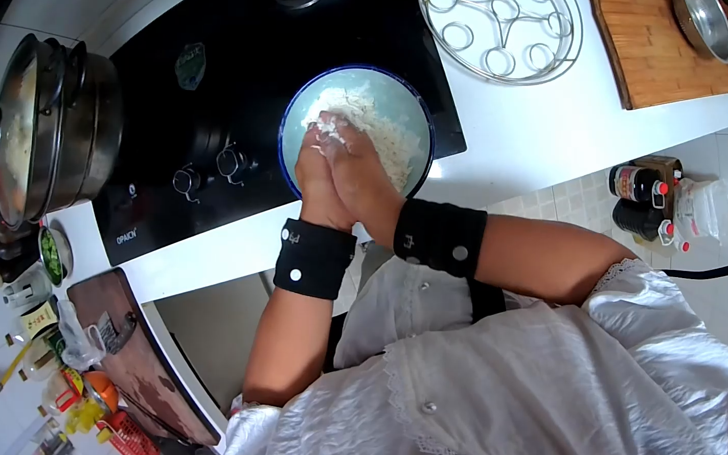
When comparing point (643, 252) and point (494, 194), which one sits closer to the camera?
point (494, 194)

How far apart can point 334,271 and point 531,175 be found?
33.8cm

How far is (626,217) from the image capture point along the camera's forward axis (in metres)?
1.07

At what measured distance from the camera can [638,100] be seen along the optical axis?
0.34 metres

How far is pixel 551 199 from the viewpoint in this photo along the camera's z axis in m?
1.18

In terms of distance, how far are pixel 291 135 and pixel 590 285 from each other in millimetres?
355

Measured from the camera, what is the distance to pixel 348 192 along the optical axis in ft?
0.82

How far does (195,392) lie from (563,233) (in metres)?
0.80

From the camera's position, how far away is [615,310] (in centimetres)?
15.1

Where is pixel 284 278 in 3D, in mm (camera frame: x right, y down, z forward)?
(-67, 43, 258)

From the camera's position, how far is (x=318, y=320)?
0.866ft

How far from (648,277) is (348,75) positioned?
0.36 metres

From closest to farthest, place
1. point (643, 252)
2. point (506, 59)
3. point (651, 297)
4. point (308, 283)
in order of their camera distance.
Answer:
point (651, 297)
point (308, 283)
point (506, 59)
point (643, 252)

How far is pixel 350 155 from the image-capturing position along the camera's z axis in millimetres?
263

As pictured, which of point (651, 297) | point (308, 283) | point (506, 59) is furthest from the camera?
point (506, 59)

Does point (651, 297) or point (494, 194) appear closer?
point (651, 297)

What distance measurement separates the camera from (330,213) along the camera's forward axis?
0.27 meters

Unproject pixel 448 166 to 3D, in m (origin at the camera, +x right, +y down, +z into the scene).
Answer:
(0.117, -0.085, 0.422)

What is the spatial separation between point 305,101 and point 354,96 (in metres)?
0.06

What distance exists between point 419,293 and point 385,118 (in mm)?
228

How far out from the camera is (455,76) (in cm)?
39.1

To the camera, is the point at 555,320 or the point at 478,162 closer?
the point at 555,320

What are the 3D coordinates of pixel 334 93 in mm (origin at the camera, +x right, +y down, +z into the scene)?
(-39, -166, 365)
